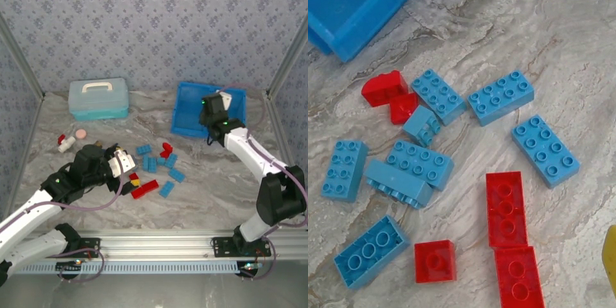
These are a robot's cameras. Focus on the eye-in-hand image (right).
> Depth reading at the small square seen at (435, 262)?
27.5 centimeters
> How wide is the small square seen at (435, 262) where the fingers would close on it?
3.4 centimeters
